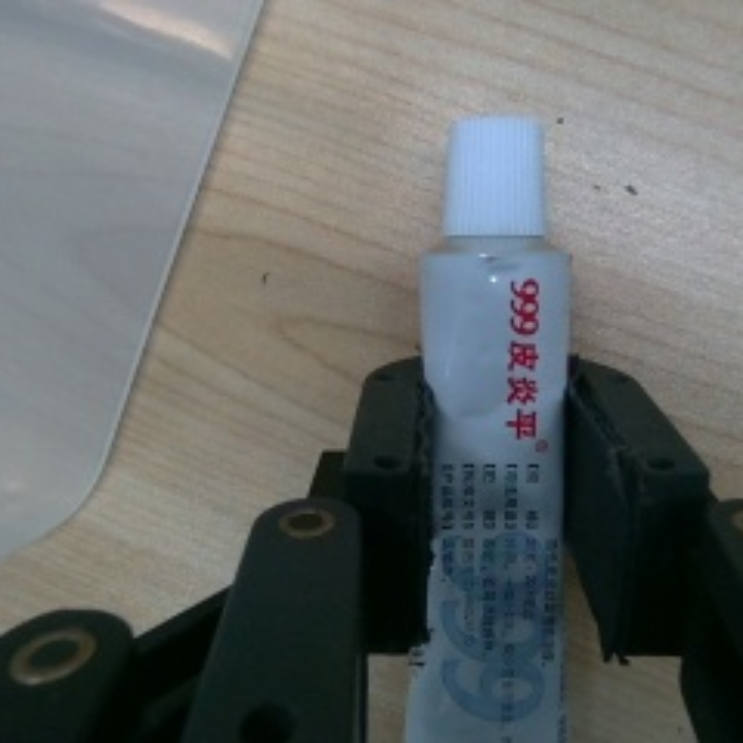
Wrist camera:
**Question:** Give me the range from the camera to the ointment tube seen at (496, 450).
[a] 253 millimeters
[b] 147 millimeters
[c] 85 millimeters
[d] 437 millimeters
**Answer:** [c]

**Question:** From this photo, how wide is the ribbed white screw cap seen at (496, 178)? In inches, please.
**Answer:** 0.5 inches

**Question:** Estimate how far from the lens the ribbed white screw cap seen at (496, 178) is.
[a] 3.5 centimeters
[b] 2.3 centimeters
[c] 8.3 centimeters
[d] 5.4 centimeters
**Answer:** [c]

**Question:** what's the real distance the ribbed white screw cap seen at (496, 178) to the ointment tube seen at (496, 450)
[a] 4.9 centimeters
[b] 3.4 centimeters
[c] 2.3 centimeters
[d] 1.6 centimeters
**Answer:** [b]

